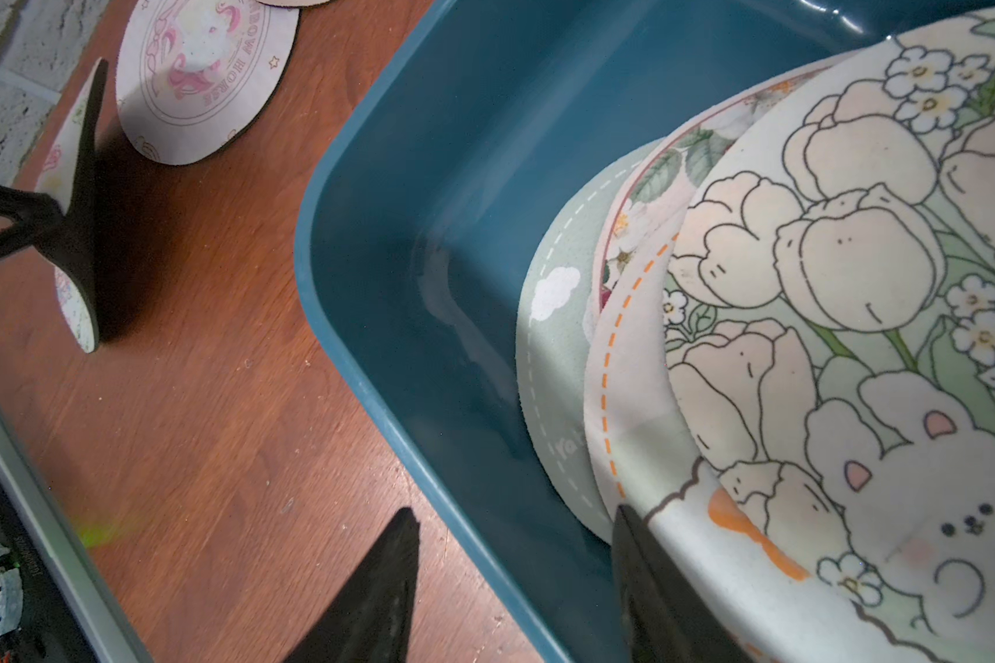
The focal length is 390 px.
### Determine, in the wrist camera frame, whether the TCP must shift up or down to point straight at the coaster at x=208, y=43.
up

### Along the line the hand is pointing, how far ahead of the fingertips does the coaster at x=208, y=43 lie in cm? Digits only.
24.9

### Do I correct left or right to get aligned with the coaster at x=208, y=43?
left

